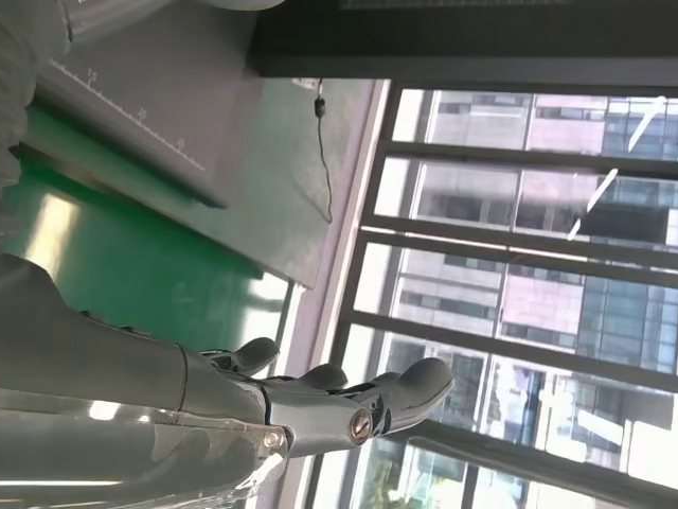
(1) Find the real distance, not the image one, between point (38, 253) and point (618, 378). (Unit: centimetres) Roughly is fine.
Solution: 257
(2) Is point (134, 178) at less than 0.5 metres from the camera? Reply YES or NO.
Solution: YES.
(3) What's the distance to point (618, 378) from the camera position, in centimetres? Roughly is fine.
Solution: 225
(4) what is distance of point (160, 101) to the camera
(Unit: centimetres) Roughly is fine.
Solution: 36
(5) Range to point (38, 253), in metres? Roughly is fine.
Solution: 0.35
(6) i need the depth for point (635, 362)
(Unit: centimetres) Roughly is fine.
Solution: 225
